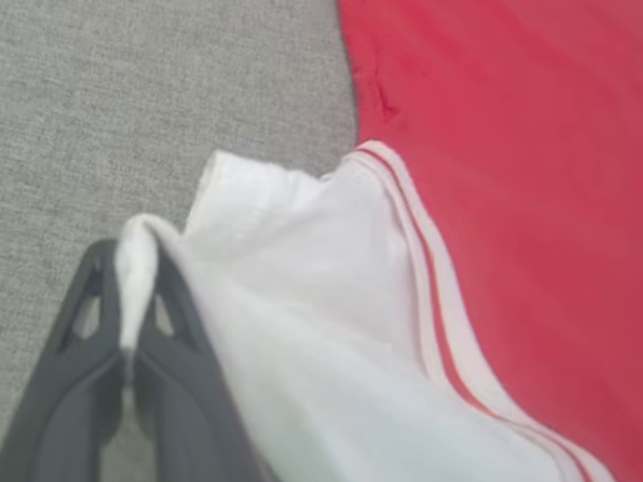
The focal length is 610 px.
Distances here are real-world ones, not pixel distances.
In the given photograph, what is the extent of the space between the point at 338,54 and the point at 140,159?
3.93 inches

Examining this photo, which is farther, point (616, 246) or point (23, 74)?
point (616, 246)

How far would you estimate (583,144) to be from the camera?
0.859ft

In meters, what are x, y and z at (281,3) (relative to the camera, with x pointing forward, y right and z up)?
(0.247, -0.015, 0.097)

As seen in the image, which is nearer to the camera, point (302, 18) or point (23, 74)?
point (23, 74)

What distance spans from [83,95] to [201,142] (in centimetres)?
4.1

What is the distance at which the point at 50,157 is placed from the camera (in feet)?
0.537

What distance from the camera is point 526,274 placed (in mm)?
208

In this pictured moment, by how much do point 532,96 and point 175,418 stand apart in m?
0.236

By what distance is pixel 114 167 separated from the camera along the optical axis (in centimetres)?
17.1

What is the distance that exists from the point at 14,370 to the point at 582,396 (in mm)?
150

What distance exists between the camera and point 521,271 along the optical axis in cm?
20.7

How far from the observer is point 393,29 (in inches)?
10.19

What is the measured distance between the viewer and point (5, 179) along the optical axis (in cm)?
15.4

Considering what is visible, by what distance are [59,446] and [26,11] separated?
180 millimetres

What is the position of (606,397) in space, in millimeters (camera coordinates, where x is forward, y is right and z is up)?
(189, 74, -42)

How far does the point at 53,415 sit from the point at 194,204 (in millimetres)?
111

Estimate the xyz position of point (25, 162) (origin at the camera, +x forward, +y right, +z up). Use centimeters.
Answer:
(15.9, -8.3, 2.2)

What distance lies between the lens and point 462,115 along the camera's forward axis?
0.245m

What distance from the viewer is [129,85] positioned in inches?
7.49
